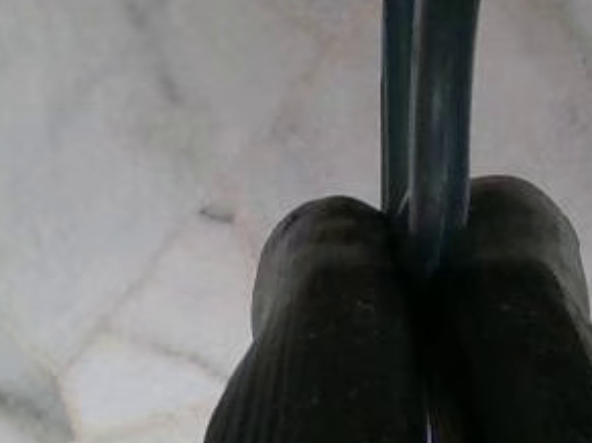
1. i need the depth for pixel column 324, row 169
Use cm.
It's about 72.4 cm away.
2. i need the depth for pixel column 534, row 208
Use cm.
It's about 8.1 cm away.
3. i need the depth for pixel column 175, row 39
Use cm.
It's about 77.3 cm away.
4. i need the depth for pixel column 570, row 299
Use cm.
It's about 7.1 cm away.
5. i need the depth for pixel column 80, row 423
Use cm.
It's about 74.5 cm away.
